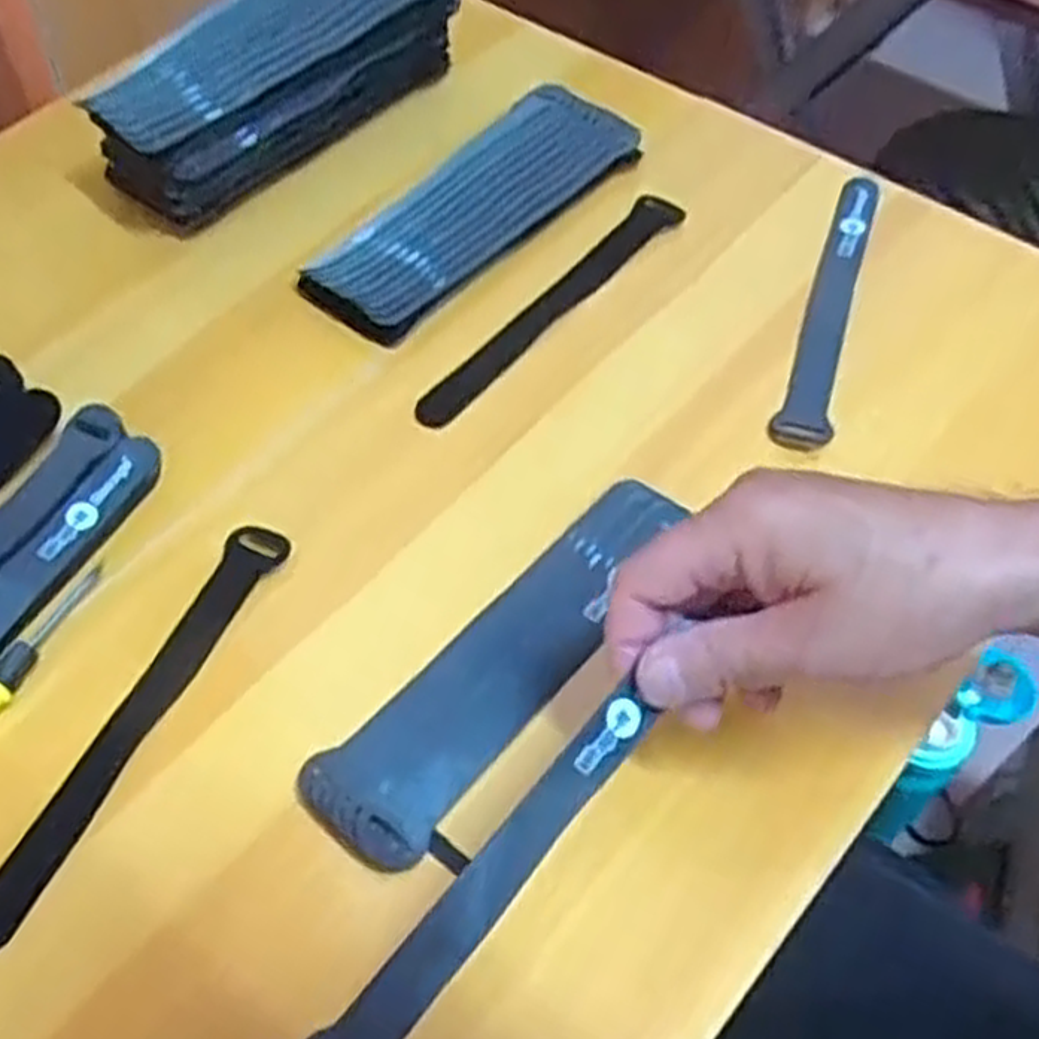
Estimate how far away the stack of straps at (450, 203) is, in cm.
58.2
